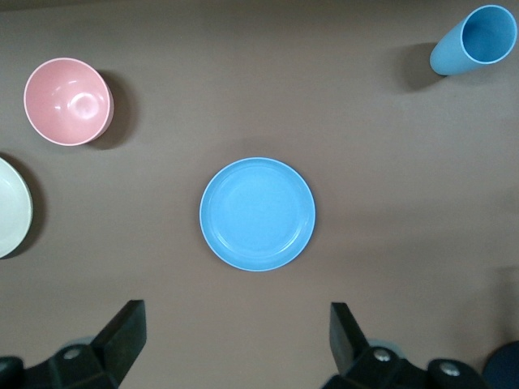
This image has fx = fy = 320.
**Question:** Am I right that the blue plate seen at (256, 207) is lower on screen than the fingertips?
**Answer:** no

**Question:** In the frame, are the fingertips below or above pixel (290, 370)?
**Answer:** above

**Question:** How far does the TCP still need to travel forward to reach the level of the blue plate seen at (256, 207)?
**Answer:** 39.3 centimeters

